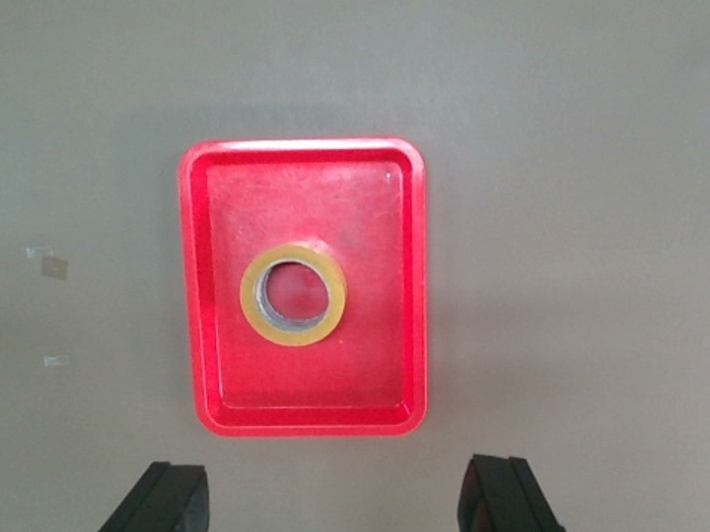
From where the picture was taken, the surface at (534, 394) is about 66.4 cm away.
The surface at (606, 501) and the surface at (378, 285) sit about 38.4 cm from each other.
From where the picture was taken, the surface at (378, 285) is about 65.9 cm away.
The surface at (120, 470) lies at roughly 71.0 cm from the camera.
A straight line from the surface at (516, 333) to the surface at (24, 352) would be 58.4 cm long.
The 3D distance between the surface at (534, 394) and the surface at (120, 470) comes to 51.3 cm.
